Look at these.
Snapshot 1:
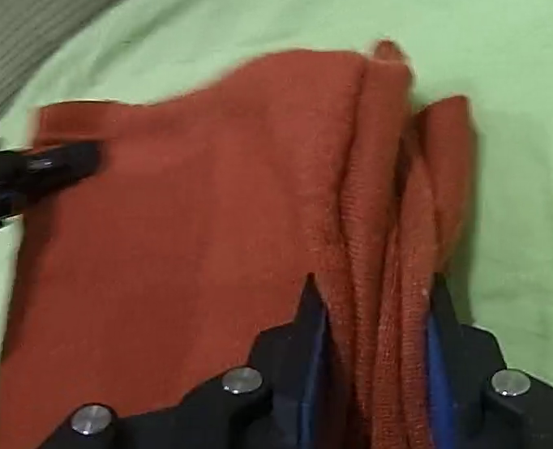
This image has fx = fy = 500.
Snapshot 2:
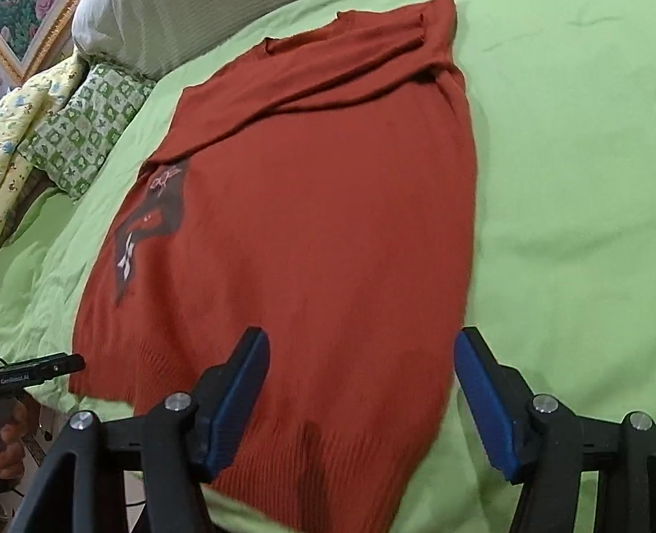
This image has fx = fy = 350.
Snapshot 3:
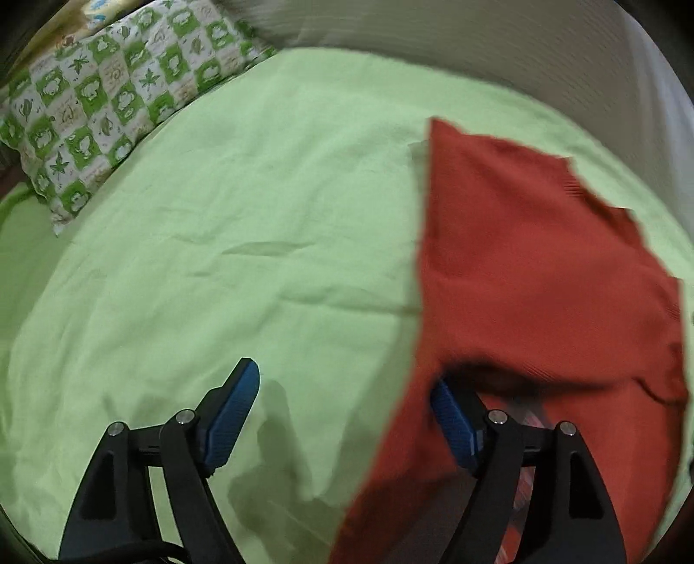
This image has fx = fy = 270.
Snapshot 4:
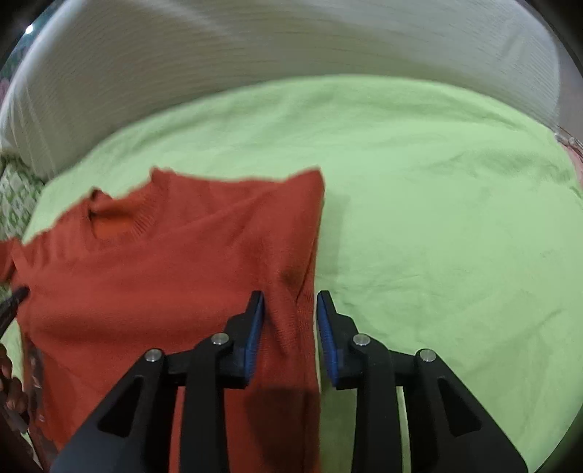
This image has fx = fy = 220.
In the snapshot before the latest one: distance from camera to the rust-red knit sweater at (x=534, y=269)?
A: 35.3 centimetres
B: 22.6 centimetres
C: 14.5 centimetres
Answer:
C: 14.5 centimetres
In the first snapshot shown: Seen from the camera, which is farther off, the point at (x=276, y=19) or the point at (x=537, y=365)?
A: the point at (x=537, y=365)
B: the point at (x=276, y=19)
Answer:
B: the point at (x=276, y=19)
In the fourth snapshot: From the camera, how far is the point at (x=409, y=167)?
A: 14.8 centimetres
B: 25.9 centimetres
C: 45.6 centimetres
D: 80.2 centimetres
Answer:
A: 14.8 centimetres
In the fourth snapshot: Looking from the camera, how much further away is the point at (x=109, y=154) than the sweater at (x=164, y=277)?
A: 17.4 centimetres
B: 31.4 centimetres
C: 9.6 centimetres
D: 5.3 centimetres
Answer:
C: 9.6 centimetres
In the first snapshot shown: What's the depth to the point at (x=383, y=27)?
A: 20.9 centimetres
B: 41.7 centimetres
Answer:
A: 20.9 centimetres
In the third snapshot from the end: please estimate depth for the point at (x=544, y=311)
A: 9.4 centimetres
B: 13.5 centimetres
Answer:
B: 13.5 centimetres
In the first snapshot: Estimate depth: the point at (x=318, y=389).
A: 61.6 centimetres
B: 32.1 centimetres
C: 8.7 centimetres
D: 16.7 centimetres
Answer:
C: 8.7 centimetres
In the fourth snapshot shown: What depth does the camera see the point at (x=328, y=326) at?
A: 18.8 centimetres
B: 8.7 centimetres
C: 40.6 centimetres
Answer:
B: 8.7 centimetres
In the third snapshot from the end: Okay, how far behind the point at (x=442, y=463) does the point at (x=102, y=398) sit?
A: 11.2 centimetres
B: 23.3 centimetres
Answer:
A: 11.2 centimetres
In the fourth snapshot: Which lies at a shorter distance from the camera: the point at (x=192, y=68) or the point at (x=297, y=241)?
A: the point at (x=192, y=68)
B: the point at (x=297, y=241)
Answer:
B: the point at (x=297, y=241)
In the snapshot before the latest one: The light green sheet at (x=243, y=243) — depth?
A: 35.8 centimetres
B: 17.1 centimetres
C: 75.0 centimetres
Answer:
B: 17.1 centimetres
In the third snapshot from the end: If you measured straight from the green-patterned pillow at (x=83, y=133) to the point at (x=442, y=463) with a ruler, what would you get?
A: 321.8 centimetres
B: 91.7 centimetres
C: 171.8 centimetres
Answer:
B: 91.7 centimetres
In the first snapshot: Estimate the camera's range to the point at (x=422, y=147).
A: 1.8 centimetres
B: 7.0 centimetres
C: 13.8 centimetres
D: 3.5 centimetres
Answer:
C: 13.8 centimetres
